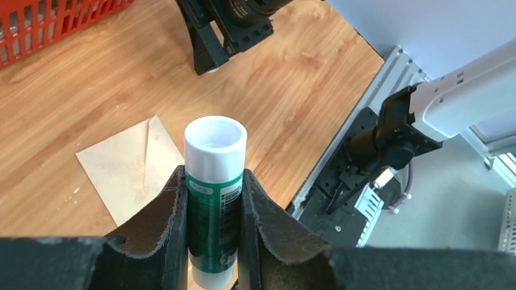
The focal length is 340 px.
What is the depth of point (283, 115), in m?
0.533
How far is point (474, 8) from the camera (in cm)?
59.1
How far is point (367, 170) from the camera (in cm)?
52.2
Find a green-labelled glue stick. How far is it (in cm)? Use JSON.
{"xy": [216, 134], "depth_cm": 10.5}
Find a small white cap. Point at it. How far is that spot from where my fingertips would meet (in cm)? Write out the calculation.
Where the fingertips would meet: pixel (215, 173), depth ≈ 14.9 cm
Small white cap: pixel (211, 281), depth ≈ 12.6 cm
Forward = object depth − fingertip depth = 12.6 − 14.9 = -2.3 cm
Right of the fingertips ≈ -0.1 cm
Down from the fingertips ≈ 3.8 cm
Total distance = √(forward² + right² + down²) = √((-2.3)² + (-0.1)² + 3.8²) = 4.4 cm
